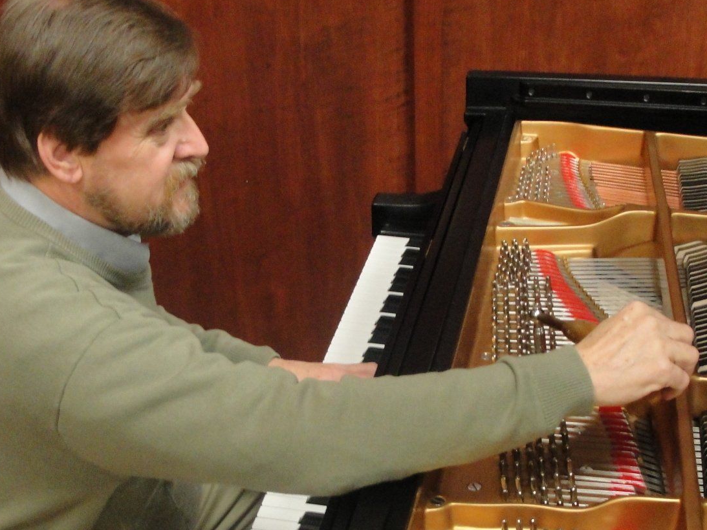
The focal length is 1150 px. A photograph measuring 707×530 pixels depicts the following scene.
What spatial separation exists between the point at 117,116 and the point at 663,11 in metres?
2.41

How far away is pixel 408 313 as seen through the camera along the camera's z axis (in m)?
1.90

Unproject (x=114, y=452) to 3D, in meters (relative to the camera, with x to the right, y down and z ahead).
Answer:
(-0.31, 0.25, 1.50)

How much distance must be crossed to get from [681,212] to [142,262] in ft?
3.65

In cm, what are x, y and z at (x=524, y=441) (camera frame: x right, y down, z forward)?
(23, 24, 155)

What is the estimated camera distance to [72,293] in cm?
155

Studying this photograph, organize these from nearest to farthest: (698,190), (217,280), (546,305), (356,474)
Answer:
1. (356,474)
2. (546,305)
3. (698,190)
4. (217,280)

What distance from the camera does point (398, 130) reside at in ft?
11.9

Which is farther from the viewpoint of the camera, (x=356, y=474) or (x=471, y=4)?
(x=471, y=4)

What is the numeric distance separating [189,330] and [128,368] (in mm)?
403

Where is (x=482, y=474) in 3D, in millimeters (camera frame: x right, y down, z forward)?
(192, 311, 1696)

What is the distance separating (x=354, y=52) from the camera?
11.3 feet

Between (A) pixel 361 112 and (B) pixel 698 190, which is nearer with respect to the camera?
(B) pixel 698 190

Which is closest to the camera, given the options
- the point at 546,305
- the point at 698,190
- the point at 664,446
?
the point at 664,446

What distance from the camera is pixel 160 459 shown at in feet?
4.91

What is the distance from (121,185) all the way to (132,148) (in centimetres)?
6

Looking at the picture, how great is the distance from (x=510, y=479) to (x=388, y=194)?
3.71 feet

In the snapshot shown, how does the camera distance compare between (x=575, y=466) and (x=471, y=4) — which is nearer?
(x=575, y=466)

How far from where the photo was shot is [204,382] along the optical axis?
1.50 meters

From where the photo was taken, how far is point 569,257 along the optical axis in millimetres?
2358

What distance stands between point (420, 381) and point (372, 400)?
7 centimetres

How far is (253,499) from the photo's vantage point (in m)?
2.36

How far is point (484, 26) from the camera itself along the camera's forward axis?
141 inches
